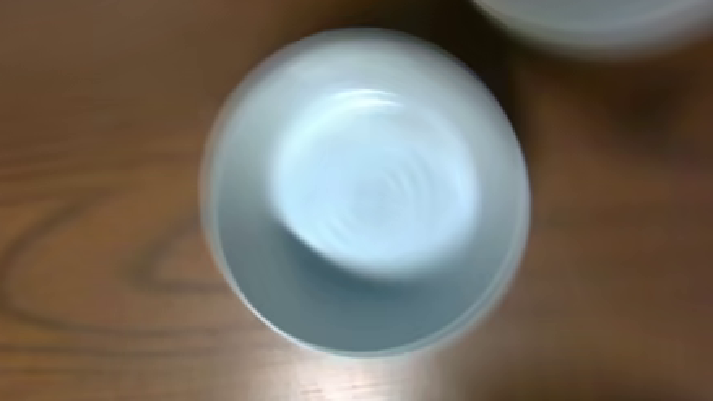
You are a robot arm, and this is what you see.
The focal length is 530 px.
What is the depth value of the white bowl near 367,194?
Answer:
Depth: 24.0 centimetres.
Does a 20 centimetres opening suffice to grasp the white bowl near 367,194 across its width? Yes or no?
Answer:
yes
